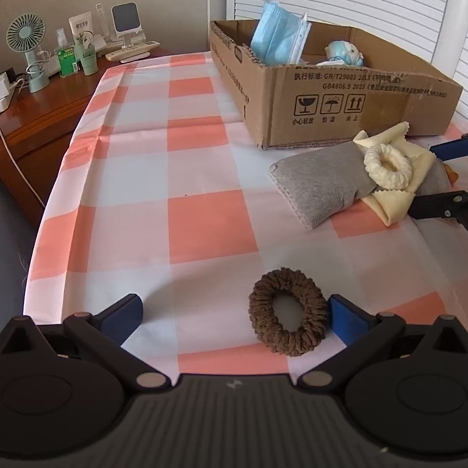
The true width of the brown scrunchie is 3.9 cm.
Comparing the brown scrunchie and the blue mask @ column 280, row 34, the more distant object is the blue mask.
